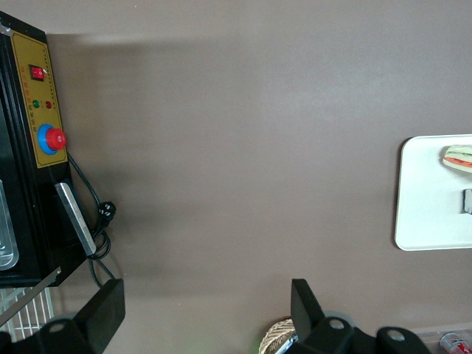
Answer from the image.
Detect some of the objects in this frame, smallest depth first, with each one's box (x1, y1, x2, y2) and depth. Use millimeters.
- black toaster oven: [0, 12, 86, 288]; 462 mm
- white tray: [395, 134, 472, 251]; 618 mm
- wicker basket: [259, 319, 297, 354]; 635 mm
- metal wire rack: [0, 268, 60, 342]; 647 mm

